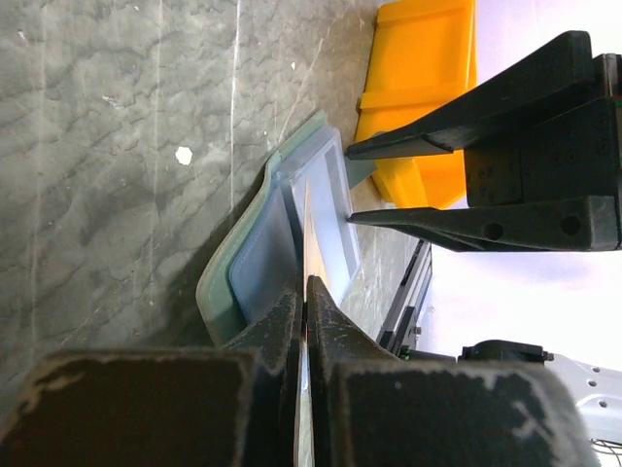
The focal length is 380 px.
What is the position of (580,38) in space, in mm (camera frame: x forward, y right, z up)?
(147, 106, 77)

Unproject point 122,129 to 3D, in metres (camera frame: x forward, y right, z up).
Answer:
(0.111, -0.055, 0.031)

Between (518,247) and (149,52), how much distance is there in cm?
18.3

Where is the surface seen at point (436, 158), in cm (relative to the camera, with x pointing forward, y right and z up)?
(37.7, 12.6, 7.7)

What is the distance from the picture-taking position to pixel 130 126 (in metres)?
0.113

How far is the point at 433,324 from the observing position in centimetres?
73.6

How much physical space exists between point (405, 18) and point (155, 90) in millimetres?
260

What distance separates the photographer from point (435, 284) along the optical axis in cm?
70.2

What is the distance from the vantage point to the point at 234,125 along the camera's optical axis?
158 mm

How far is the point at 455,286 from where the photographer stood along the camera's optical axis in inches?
26.98

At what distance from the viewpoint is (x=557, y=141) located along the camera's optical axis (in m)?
0.171

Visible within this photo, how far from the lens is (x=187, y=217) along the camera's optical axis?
0.445 feet

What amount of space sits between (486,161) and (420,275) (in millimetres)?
391

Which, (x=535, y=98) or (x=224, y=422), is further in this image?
(x=535, y=98)

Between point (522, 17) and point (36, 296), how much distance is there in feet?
1.983

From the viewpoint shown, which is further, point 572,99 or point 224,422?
point 572,99

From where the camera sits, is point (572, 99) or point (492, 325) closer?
point (572, 99)

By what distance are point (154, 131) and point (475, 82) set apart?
347 millimetres

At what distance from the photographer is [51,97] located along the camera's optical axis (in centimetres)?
9.2

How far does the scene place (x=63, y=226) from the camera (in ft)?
0.317

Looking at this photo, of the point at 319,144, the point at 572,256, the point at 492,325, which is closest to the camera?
the point at 319,144

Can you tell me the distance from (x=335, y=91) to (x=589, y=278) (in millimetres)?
553

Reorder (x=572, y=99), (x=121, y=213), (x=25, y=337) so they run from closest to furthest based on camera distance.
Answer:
(x=25, y=337)
(x=121, y=213)
(x=572, y=99)
